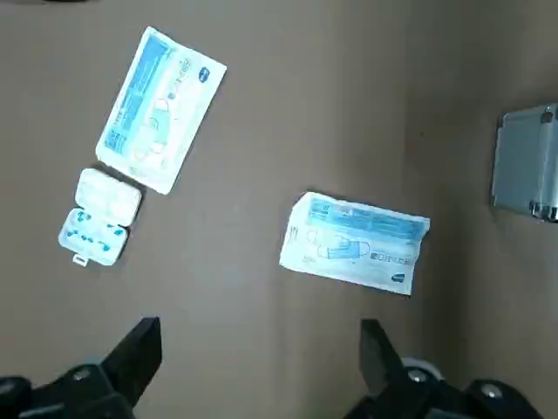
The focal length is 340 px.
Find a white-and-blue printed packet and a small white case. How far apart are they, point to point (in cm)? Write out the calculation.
White-and-blue printed packet: at (364, 244), depth ≈ 59.9 cm
Small white case: at (93, 231), depth ≈ 62.2 cm
Difference in the image plane ≈ 49.5 cm
Depth difference = 62.2 − 59.9 = 2.3 cm
Straight-line distance = √(difference in the image plane² + depth difference²) = √(49.5² + 2.3²) = 49.6 cm
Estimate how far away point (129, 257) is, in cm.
63.5
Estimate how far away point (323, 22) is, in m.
0.556
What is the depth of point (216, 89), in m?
0.578
